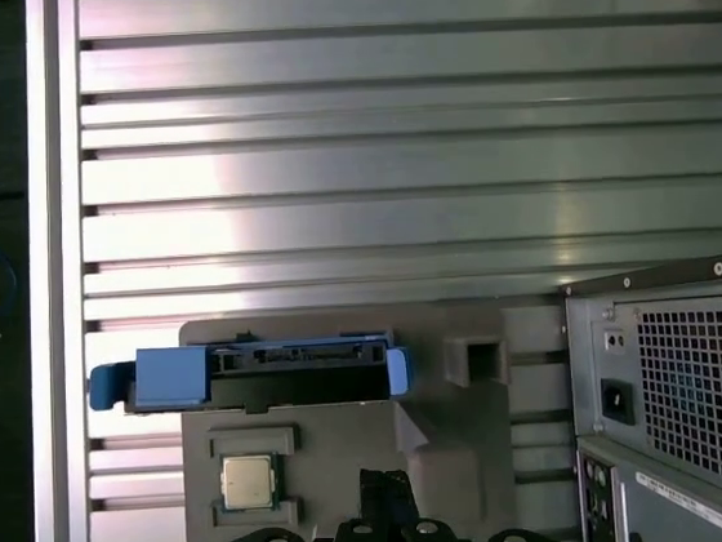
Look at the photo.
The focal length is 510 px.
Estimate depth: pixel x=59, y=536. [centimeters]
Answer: roughly 32.6 cm
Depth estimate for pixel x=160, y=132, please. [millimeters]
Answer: roughly 355 mm
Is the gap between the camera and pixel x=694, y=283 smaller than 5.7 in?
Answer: no
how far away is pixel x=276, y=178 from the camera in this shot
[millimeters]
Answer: roughly 354 mm
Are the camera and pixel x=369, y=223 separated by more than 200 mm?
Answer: yes
